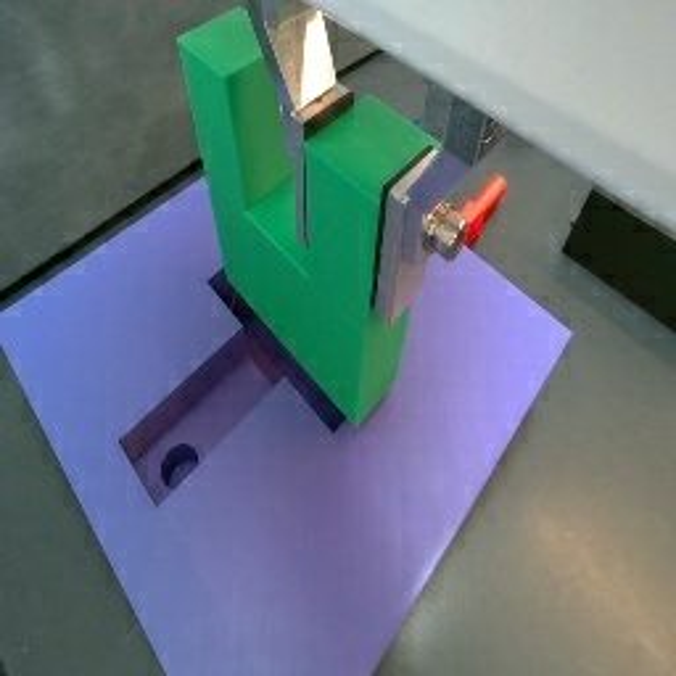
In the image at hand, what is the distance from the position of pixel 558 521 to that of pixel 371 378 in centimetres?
14.4

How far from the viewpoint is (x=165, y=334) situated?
221 millimetres

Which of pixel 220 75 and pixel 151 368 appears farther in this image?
pixel 151 368

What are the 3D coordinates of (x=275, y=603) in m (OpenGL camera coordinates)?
(-0.021, -0.077, -0.162)

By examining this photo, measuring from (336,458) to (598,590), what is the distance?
6.07 inches

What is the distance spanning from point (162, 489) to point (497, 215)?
0.309m

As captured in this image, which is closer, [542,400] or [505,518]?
[505,518]

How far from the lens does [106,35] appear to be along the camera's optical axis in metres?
0.324

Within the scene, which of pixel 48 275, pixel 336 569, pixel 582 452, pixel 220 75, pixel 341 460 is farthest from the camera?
pixel 48 275

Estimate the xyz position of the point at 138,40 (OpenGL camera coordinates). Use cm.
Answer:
(-15.7, 18.5, -33.7)

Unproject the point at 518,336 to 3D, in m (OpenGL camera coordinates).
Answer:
(0.105, 0.002, -0.228)

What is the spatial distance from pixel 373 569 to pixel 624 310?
0.266m

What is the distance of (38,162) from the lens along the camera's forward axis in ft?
0.986

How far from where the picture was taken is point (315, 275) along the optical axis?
0.519 ft

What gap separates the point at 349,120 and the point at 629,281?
28.4 centimetres

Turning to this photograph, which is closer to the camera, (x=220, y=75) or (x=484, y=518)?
(x=220, y=75)

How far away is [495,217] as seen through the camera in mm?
357

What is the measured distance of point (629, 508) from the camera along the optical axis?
24.0cm

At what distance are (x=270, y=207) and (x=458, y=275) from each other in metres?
0.124

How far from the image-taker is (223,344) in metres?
0.219

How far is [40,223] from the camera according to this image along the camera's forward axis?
303 millimetres

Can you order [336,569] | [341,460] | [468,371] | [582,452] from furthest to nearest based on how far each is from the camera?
[582,452] → [468,371] → [341,460] → [336,569]

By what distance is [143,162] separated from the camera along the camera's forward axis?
0.343 meters
